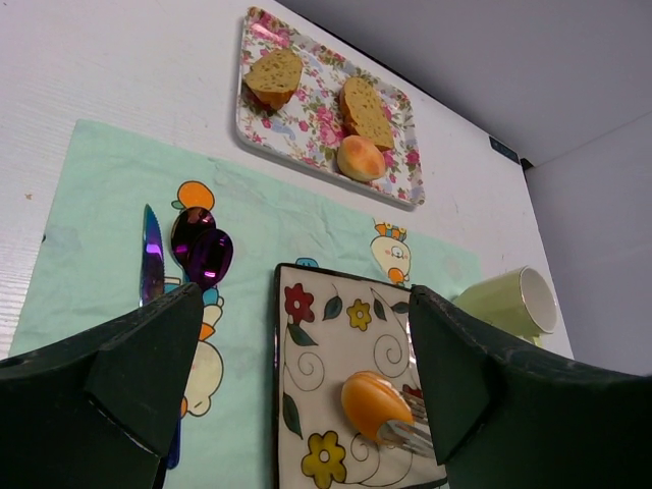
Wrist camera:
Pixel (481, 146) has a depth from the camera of 79.0 centimeters.
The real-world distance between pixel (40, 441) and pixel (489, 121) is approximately 89.3 centimeters.
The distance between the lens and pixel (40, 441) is 6.3 centimeters.
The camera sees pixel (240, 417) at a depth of 33.4 centimeters.
